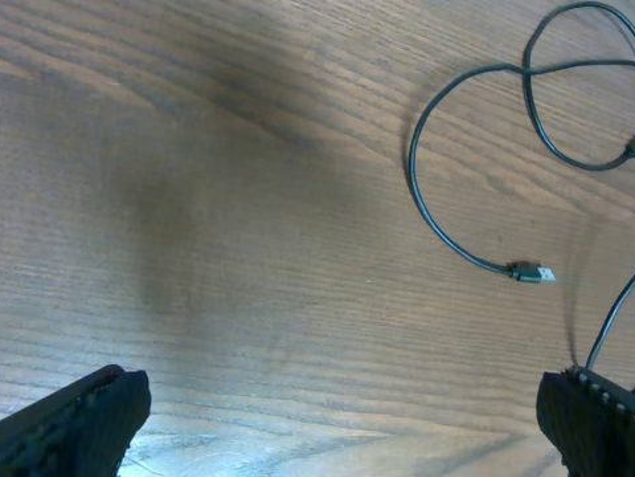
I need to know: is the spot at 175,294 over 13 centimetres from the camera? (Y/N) Y
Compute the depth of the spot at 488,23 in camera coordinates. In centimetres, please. 35.4 centimetres or so.
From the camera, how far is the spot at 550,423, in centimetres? Around 9.6 centimetres.
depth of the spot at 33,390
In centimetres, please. Close to 22.4 centimetres.
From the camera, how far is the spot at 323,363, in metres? Around 0.269 metres.
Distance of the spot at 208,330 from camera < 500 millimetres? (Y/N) Y
